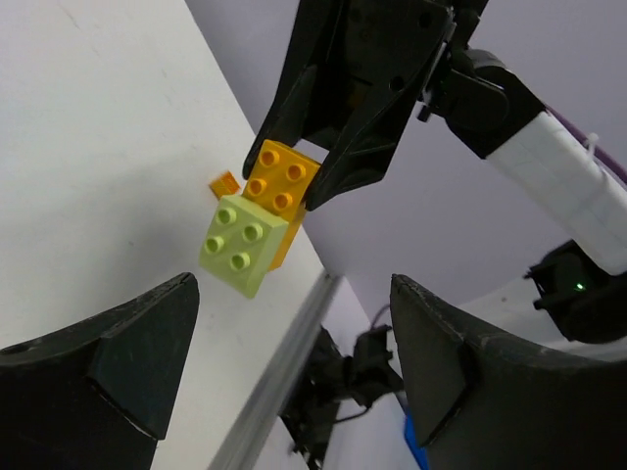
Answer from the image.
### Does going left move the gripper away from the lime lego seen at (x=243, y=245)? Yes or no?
no

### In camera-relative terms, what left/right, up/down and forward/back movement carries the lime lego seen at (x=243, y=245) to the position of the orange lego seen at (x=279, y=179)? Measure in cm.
1.7 centimeters to the right, 3.3 centimeters up, 1.0 centimeters forward

